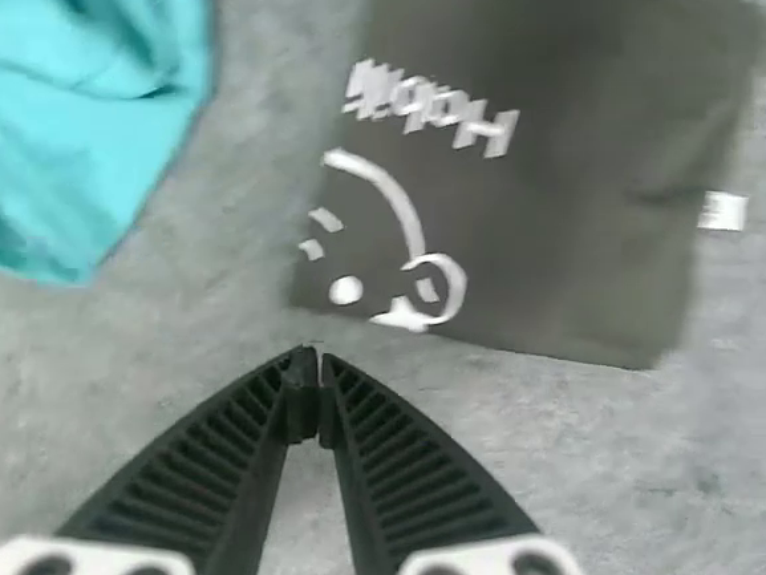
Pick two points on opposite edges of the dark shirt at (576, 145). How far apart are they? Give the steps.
True size ≈ 15.7 cm
Opposite edges: (341, 109), (727, 169)
Size in pixels = sqrt((727 - 341)^2 + (169 - 109)^2) = 391 px
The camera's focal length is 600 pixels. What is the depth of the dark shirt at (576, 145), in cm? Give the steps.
Distance = focal length * true size / size in pixels = 600 * 15.7 / 391 = 24.1 cm
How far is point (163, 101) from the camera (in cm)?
23.0
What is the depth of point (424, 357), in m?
0.27
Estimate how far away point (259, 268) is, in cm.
25.3
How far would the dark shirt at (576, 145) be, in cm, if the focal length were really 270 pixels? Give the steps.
Distance = focal length * true size / size in pixels = 270 * 15.7 / 391 = 10.8 cm
